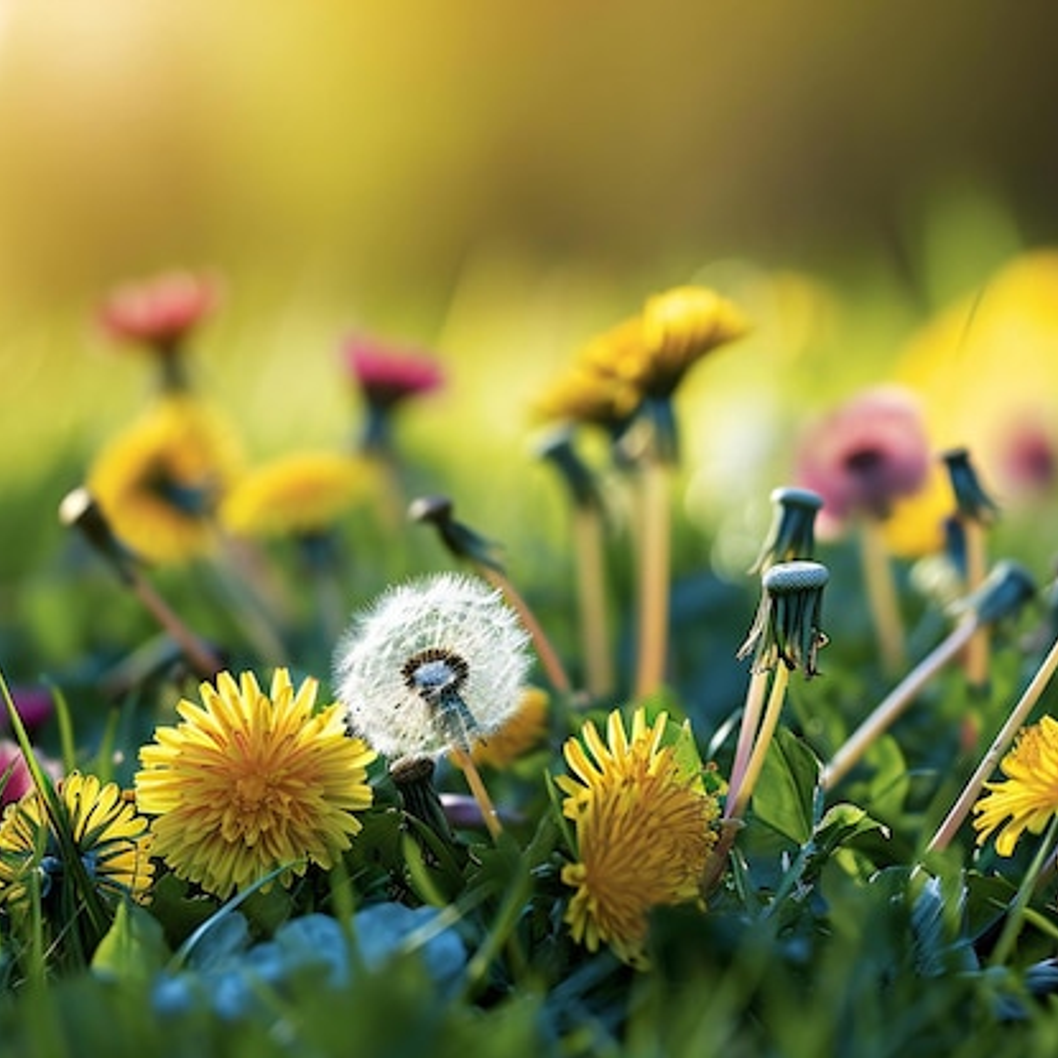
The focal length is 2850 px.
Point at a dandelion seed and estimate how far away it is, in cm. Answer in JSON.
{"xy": [432, 666], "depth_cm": 50.7}
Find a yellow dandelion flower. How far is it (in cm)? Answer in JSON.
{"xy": [633, 832], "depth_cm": 48.9}
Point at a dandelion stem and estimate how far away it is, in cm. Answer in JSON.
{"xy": [1013, 725], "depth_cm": 51.6}
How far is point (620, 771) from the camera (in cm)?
49.8
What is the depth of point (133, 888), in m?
0.51
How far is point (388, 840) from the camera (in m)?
0.52
